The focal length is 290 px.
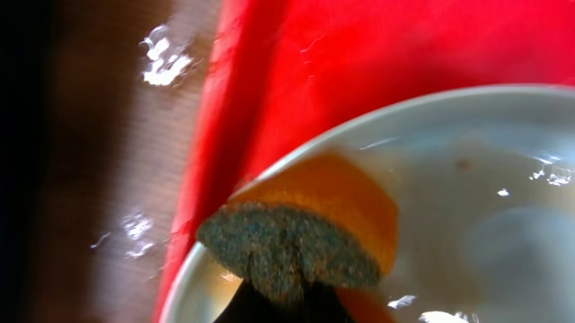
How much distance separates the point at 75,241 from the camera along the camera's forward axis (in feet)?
0.336

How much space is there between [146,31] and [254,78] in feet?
0.114

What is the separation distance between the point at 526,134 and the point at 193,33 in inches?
4.14

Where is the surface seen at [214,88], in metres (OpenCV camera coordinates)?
(-0.023, -0.023, 0.090)

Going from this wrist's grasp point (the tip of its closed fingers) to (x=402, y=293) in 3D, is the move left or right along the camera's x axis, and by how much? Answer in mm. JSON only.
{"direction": "right", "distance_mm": 42}

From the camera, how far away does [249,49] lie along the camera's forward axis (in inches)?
3.41

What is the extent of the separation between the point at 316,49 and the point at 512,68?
0.202 feet

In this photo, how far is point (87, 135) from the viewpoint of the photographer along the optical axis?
93mm

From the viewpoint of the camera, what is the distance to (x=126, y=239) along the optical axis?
0.102m

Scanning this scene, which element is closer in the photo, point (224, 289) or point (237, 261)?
point (237, 261)

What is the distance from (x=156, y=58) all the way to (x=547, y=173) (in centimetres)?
12.7

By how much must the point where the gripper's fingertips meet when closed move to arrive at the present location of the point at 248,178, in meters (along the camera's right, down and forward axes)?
(-0.012, -0.028, 0.002)

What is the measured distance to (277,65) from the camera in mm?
89

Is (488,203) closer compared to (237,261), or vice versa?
(237,261)

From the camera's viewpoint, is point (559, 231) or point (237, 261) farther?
point (559, 231)

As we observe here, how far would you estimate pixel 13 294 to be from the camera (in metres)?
0.105

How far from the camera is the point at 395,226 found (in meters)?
0.097

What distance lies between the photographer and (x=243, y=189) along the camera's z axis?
0.096 m

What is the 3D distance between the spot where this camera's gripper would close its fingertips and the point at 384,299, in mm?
40

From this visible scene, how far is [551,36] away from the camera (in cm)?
8.8

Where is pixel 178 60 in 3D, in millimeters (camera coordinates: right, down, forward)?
(-33, -31, 88)

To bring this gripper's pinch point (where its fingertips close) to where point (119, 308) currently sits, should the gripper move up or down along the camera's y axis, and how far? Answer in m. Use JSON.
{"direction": "down", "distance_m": 0.022}

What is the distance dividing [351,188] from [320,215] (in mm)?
20

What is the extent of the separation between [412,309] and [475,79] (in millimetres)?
82

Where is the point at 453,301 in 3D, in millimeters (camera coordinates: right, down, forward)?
(60, 50, 104)
